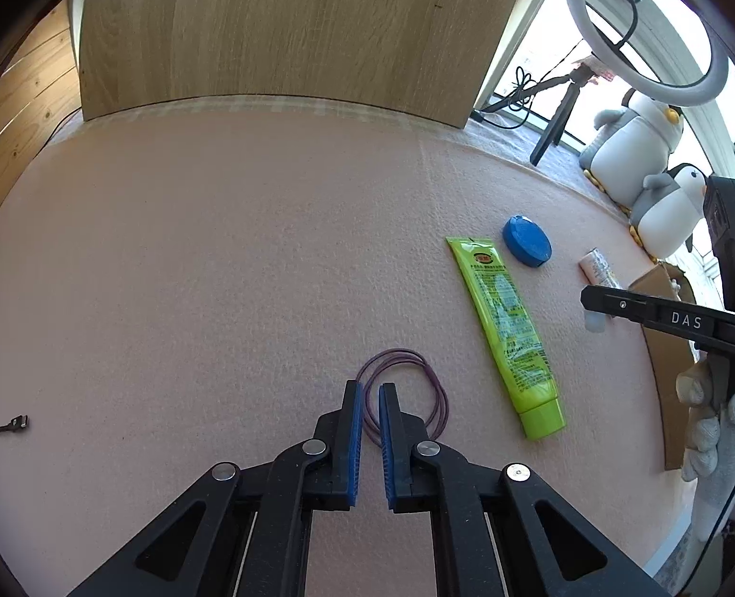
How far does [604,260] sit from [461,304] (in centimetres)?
22.9

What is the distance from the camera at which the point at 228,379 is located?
0.443 ft

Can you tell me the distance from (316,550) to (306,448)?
0.087m

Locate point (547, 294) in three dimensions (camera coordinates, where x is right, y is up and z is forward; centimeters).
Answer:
(15.3, 0.5, 21.7)

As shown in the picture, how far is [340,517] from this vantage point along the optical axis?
0.115 meters

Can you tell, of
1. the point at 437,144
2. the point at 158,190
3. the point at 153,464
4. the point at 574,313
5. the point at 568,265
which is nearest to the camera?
the point at 153,464

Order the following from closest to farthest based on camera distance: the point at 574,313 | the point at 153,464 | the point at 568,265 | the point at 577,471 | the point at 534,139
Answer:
the point at 153,464 < the point at 577,471 < the point at 574,313 < the point at 568,265 < the point at 534,139

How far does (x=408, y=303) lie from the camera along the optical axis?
18.0 centimetres

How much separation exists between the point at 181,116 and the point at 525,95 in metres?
0.470

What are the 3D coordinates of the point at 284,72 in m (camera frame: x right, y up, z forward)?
(-0.095, 0.261, 0.254)

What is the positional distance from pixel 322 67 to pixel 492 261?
28.0 centimetres

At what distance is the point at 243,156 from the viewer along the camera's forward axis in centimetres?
21.3

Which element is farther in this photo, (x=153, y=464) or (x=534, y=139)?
(x=534, y=139)

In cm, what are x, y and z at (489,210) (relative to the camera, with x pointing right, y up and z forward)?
(11.2, 8.2, 24.7)

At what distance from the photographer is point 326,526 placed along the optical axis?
0.364 ft

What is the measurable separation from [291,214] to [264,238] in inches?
1.11

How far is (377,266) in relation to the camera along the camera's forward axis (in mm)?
188

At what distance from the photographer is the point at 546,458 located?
0.150 m

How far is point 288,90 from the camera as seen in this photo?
27.3 cm

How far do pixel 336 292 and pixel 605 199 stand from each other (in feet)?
1.764

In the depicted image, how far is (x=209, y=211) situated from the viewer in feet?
0.589

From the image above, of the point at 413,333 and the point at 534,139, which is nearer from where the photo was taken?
the point at 413,333

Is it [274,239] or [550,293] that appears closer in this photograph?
[274,239]
